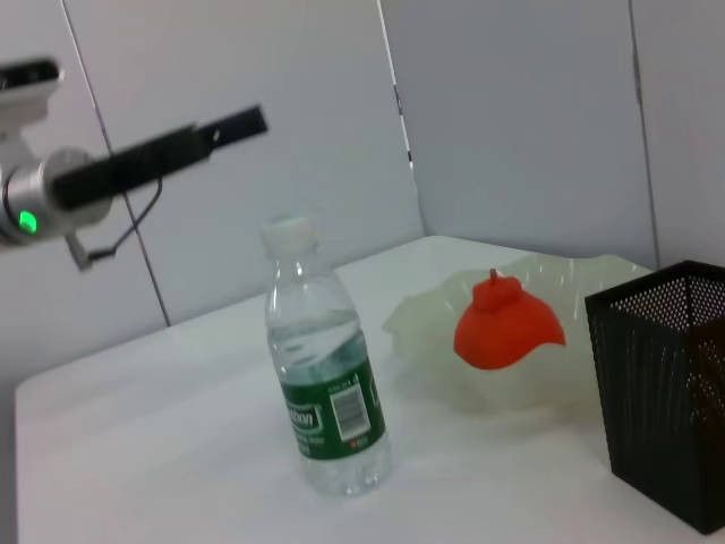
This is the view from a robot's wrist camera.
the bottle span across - 6 cm
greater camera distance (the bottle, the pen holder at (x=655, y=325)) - The bottle
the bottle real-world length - 18 cm
